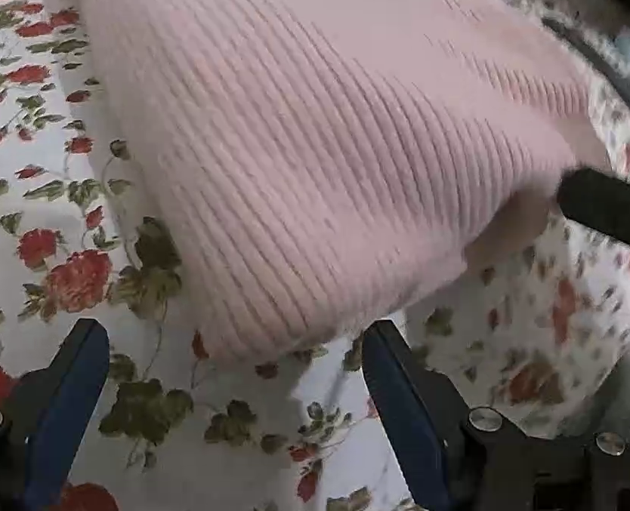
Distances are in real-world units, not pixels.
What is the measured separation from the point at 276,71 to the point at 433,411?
0.09 metres

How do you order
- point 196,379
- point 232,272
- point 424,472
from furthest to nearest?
point 196,379
point 232,272
point 424,472

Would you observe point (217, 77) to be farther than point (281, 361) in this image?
No

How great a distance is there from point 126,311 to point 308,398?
0.209 ft

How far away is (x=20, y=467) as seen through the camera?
60 mm

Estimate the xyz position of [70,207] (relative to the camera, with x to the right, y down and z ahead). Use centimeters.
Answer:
(-8.0, -1.5, 13.8)

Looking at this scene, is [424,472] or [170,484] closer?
[424,472]

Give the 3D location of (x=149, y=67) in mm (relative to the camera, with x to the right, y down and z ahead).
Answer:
(-49, -56, 125)

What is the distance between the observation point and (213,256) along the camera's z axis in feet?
0.36

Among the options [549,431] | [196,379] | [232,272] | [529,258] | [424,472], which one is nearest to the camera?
[424,472]

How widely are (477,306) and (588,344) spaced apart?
8.9cm

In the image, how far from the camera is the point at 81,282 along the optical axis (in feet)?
0.42

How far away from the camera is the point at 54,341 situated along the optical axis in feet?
0.38

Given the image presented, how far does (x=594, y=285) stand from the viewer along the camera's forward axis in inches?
9.39

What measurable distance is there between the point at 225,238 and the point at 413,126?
0.06m

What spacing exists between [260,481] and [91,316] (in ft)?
0.23

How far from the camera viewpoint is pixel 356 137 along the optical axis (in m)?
0.12

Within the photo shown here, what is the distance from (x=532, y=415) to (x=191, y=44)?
20.1 cm

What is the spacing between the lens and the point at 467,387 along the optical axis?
0.583ft

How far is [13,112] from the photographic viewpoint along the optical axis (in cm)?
15.4

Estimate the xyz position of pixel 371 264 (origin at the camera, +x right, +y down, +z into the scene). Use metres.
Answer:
(0.014, 0.002, 0.115)

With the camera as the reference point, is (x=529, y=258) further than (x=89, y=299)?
Yes

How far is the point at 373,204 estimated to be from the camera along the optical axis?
120 mm
